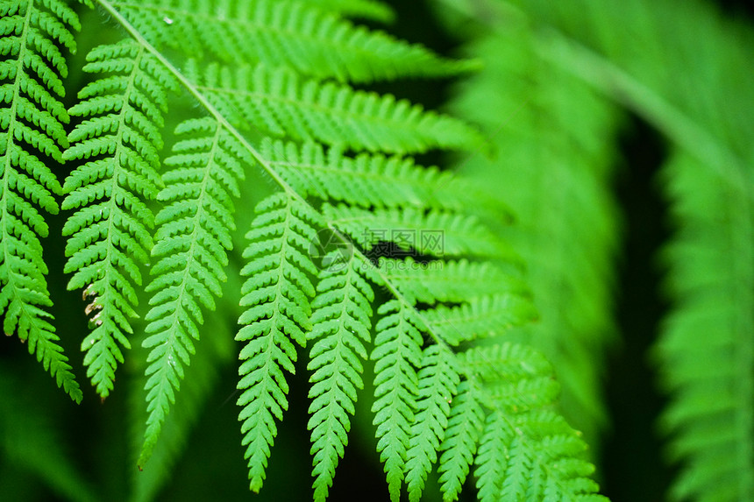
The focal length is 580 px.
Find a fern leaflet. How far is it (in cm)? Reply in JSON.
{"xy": [113, 195], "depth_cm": 15.4}
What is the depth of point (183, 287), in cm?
15.3
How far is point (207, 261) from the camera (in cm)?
15.6
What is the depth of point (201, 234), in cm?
15.8
